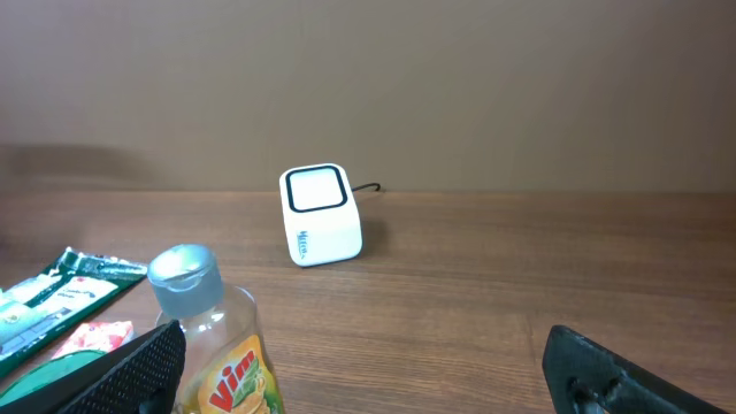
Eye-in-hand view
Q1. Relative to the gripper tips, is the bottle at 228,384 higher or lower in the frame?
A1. In the frame, the bottle at 228,384 appears lower than the gripper tips.

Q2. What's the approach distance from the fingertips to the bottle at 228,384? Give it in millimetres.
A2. Ignoring sideways offset, the bottle at 228,384 is ahead of the fingertips along the tool axis by 63 mm.

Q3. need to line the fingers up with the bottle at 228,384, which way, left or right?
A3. With the gripper as reference, the bottle at 228,384 sits to the left.

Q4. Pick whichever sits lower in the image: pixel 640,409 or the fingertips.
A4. Pixel 640,409 is lower in the image.

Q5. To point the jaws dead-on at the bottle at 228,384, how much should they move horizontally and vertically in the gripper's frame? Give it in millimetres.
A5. In the end effector's frame, pointing the fingers straight at the bottle at 228,384 calls for a shift of 70 mm to the left and 91 mm down.

